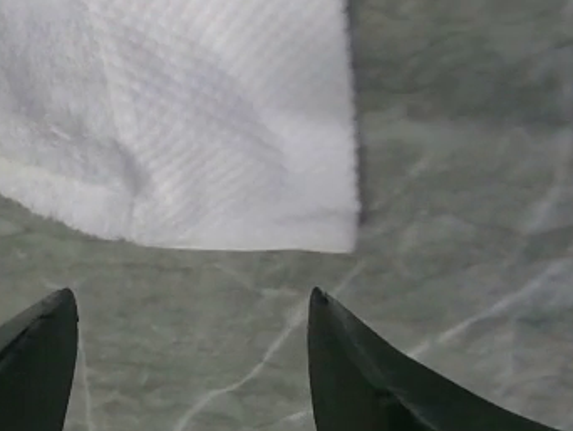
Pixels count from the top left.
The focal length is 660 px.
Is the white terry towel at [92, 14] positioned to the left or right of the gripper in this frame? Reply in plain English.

From what I can see, left.

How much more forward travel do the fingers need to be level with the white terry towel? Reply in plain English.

9.2 cm ahead.

